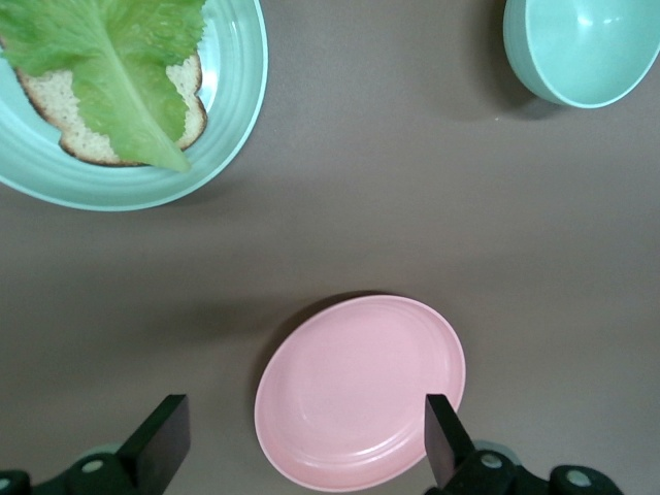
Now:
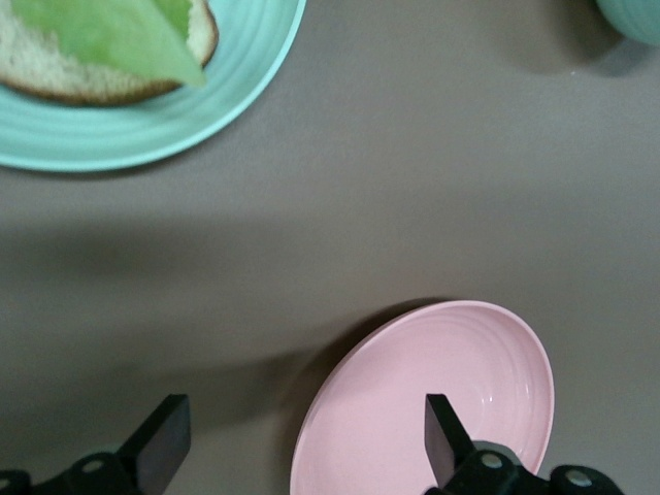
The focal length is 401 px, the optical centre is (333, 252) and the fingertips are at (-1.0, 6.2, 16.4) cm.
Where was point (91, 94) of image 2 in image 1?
[127, 162]
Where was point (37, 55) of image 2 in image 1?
[98, 141]
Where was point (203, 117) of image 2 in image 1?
[198, 171]
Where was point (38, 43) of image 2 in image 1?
[98, 136]
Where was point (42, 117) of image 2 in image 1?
[100, 174]
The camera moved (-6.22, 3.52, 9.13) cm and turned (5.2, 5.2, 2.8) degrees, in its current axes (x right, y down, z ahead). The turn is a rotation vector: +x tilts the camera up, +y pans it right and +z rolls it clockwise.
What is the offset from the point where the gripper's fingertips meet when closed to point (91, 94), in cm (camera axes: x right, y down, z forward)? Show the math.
Match in image 1: (127, 162)
Lens distortion: small
With the camera's turn undone = (127, 162) rotated by (-5.2, -5.2, -2.8) degrees = (79, 207)
Parallax in y = 207 − 94 = 113 px
Pixels from centre = 207 − 252 = -45 px
Depth = (focal length × move down − pixels from centre × move ahead) / parallax = (401 × 3.52 − (-45) × 9.13) / 113 = (1411.52 − (-410.85)) / 113 = 1822.37 / 113 = 16.1 cm
Right of the camera = (x − centre x) × depth / focal length = (91 − 333) × 16.1 / 401 = -9.7 cm
Down from the camera = (y − centre y) × depth / focal length = (94 − 252) × 16.1 / 401 = -6.3 cm
Offset = (right, down, depth) − fingertips = (-9.7, -6.3, 16.1) − (-1.0, 6.2, 16.4) = (-8.7, -12.5, -0.3) cm
Between the fingers? no
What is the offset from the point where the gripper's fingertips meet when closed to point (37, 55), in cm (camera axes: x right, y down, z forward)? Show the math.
Match in image 1: (98, 141)
Lens distortion: small
With the camera's turn undone = (98, 141) rotated by (-5.2, -5.2, -2.8) degrees = (47, 187)
Parallax in y = 187 − 55 = 132 px
Pixels from centre = 187 − 252 = -65 px
Depth = (focal length × move down − pixels from centre × move ahead) / parallax = (401 × 3.52 − (-65) × 9.13) / 132 = (1411.52 − (-593.45)) / 132 = 2004.97 / 132 = 15.2 cm
Right of the camera = (x − centre x) × depth / focal length = (37 − 333) × 15.2 / 401 = -11.2 cm
Down from the camera = (y − centre y) × depth / focal length = (55 − 252) × 15.2 / 401 = -7.5 cm
Offset = (right, down, depth) − fingertips = (-11.2, -7.5, 15.2) − (-1.0, 6.2, 16.4) = (-10.2, -13.7, -1.2) cm
Between the fingers? no
